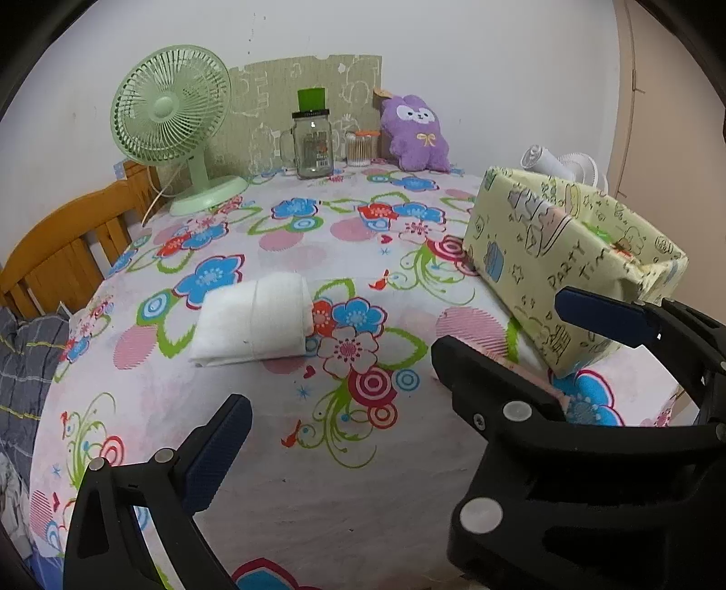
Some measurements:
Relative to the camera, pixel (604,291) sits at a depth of 0.11 metres.
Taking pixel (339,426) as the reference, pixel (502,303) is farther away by 0.07 metres.
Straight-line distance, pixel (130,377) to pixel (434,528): 0.24 metres.
